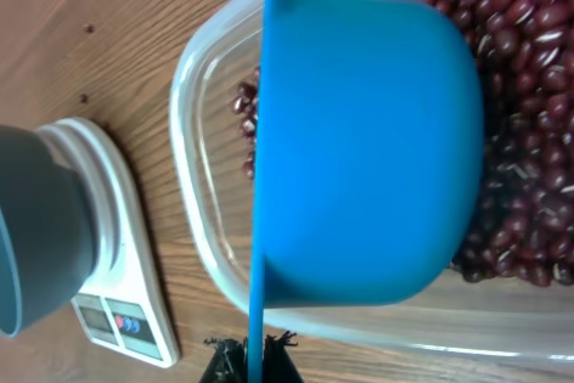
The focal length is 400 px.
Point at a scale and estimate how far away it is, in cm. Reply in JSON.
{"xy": [117, 302], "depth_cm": 34.2}
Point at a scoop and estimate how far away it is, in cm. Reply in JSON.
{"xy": [371, 114], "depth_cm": 8.7}
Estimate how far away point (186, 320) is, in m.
0.317
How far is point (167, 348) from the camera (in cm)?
32.0
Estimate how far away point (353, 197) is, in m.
0.087
